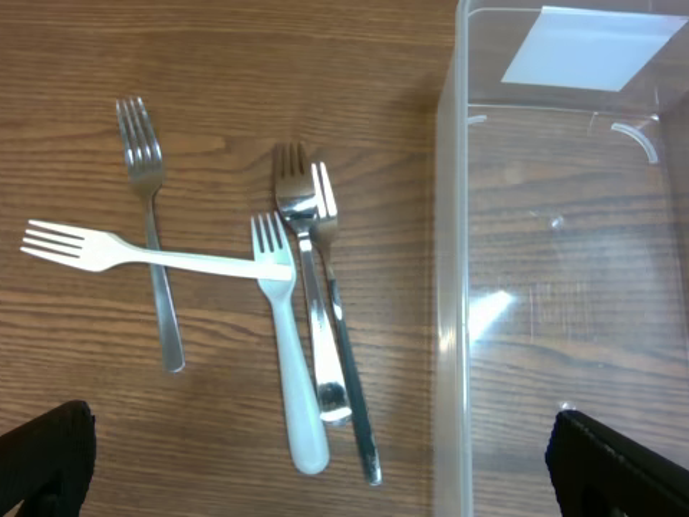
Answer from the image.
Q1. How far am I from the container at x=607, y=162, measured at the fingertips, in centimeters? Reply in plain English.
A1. Right now, the container at x=607, y=162 is 32.1 cm from the gripper tips.

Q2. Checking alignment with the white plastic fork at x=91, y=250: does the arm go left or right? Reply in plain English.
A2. To grasp the white plastic fork at x=91, y=250, the jaws have to slide left.

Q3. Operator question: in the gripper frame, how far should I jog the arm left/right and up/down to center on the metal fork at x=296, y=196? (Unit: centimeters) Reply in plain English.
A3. To line the gripper up with the metal fork at x=296, y=196 in its own frame, it should move 1.8 cm to the left and 2.5 cm down.

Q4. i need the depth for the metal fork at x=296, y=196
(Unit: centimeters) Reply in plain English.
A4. The range from the camera to the metal fork at x=296, y=196 is 30.8 cm.

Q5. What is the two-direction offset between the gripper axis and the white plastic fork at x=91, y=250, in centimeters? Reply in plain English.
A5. To center the white plastic fork at x=91, y=250 on the tool axis, the gripper moves 15.3 cm to the left and 5.6 cm down.

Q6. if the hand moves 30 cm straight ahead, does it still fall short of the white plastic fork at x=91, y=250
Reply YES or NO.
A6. NO

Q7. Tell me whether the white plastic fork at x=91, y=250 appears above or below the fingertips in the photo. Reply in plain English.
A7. In the photo, the white plastic fork at x=91, y=250 is above the fingertips.

